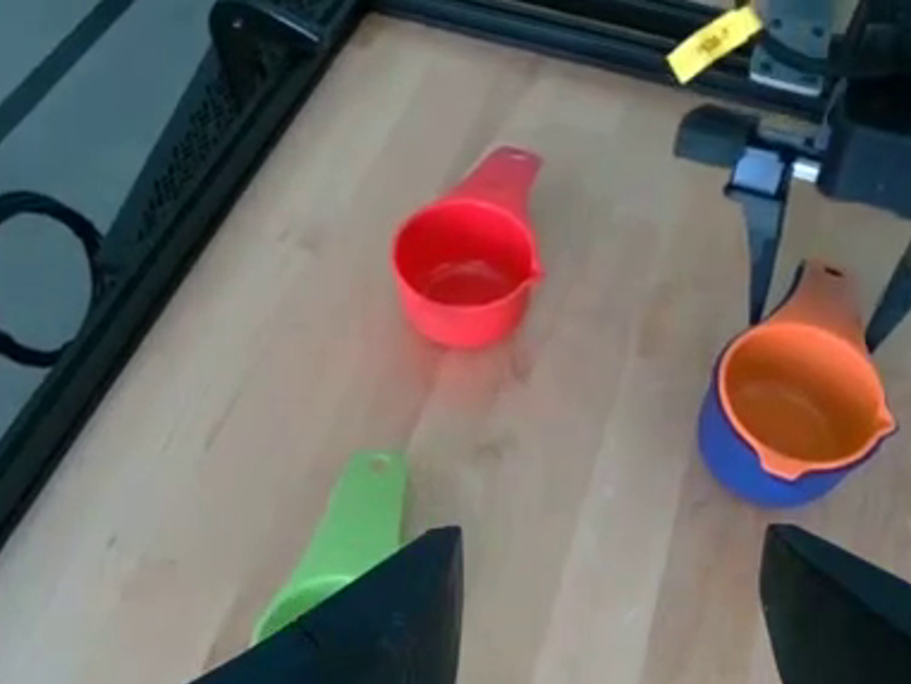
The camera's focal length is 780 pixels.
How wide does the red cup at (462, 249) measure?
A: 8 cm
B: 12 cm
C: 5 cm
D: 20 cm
A
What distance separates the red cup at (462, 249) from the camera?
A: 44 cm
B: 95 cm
A
